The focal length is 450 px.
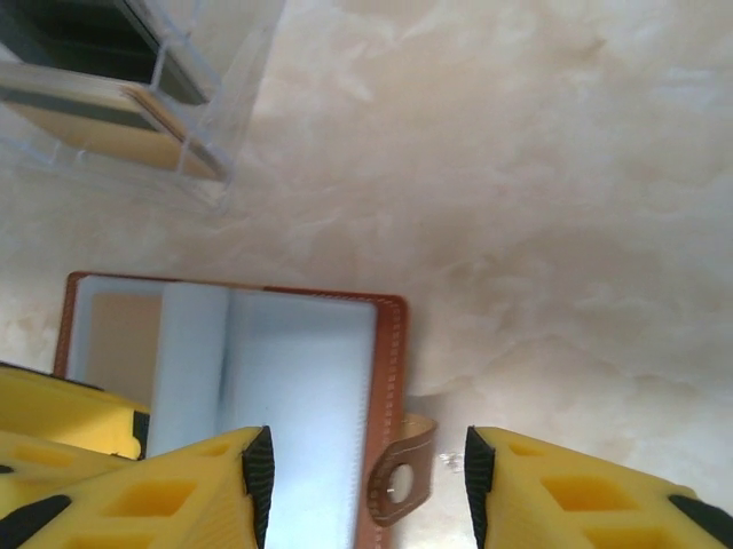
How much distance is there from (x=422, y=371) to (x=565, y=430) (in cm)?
5.2

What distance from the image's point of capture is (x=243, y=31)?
198 millimetres

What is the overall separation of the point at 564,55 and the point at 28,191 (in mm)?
251

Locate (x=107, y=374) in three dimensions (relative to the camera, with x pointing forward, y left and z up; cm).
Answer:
(18.5, 10.7, -3.9)

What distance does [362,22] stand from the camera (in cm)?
18.3

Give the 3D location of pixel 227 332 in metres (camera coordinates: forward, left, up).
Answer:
(0.173, 0.054, -0.020)

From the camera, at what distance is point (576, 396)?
151 mm

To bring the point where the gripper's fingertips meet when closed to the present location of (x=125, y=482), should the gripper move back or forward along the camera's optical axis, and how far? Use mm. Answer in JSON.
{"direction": "back", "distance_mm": 25}

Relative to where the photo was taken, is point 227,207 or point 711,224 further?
point 227,207

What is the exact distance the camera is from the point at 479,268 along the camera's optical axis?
0.163 metres

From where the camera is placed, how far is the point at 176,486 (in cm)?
6.9

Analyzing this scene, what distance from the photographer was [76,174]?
21.5 cm

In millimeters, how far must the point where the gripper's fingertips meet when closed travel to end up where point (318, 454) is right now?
73

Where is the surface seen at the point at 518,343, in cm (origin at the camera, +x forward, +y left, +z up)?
(15.7, -5.3, -2.2)

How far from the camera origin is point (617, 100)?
15.6 cm

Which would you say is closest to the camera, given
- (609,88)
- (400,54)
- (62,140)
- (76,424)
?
(76,424)

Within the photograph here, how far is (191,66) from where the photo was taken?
0.154 meters

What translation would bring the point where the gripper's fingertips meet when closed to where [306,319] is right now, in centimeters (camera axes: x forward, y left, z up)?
(7.3, 2.3, 2.1)

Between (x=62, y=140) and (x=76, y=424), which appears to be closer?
(x=76, y=424)

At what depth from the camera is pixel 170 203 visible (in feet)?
0.654

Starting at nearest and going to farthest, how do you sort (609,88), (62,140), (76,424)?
(76,424)
(609,88)
(62,140)

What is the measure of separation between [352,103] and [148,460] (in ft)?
0.493

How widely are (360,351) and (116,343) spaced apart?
0.343ft

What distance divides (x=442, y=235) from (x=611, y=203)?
0.058 metres

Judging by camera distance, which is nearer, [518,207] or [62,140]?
[518,207]

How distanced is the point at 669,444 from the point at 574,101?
0.120 meters

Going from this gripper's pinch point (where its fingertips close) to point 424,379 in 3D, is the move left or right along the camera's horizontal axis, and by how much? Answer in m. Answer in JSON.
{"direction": "right", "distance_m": 0.020}
